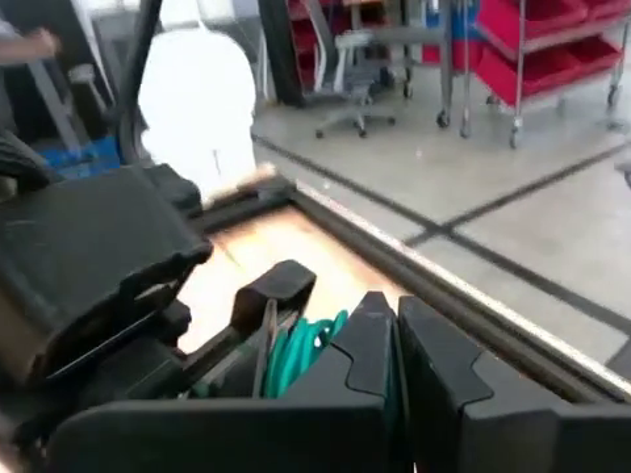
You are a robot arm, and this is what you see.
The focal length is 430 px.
- the spot at x=622, y=168 camera distance: 2.09 m
- the spot at x=304, y=42 z-depth: 4.24 m
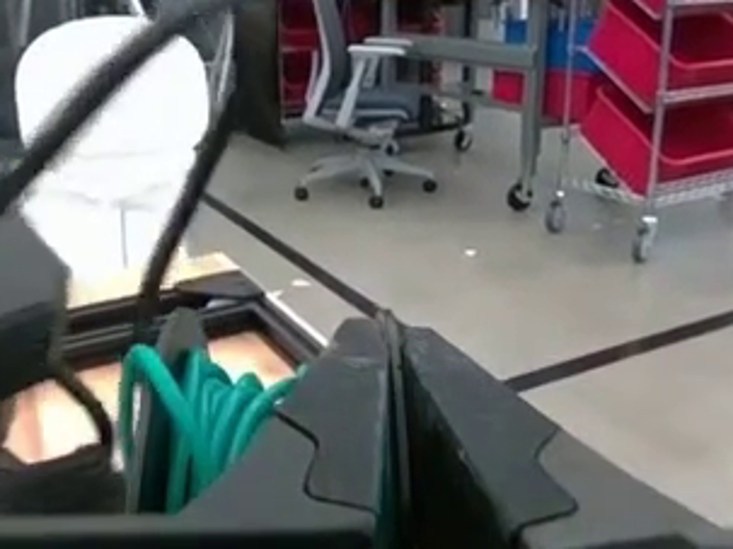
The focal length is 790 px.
- the spot at x=702, y=438 camera distance: 1.86 m
- the spot at x=453, y=293 z-depth: 2.62 m
